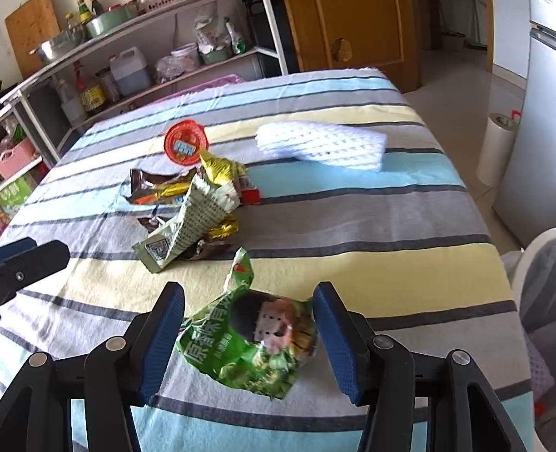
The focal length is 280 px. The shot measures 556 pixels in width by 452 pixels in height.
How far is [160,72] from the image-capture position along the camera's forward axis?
3.426 ft

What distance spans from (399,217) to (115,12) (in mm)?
1092

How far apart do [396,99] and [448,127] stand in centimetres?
110.1

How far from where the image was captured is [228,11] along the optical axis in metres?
1.048

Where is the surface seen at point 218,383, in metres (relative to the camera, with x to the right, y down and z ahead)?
(-0.029, 0.082, 0.126)

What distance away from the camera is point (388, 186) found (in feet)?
0.660

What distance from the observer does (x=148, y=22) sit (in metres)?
0.736

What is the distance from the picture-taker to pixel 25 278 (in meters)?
0.099

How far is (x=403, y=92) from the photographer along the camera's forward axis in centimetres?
138.4

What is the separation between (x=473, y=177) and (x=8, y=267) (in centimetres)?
119.1

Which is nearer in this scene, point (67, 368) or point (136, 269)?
point (67, 368)

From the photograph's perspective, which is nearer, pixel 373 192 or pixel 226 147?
pixel 373 192

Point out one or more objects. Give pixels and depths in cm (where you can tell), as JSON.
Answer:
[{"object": "pale green wrapper", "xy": [185, 232], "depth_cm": 17.0}, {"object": "white foam net sleeve", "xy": [321, 145]}, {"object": "striped counter", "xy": [384, 268], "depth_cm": 15.6}, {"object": "red round lid", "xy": [185, 143], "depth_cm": 26.2}, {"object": "white-rimmed bin", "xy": [539, 277]}, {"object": "crumpled green snack bag", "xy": [248, 345], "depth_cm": 12.1}]

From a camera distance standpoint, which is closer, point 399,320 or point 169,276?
point 399,320

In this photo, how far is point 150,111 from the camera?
0.435m

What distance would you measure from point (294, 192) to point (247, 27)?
52.19 inches

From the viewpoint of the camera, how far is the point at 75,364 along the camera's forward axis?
62 mm

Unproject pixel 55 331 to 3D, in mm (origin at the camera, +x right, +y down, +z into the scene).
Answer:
(-170, 86, 156)
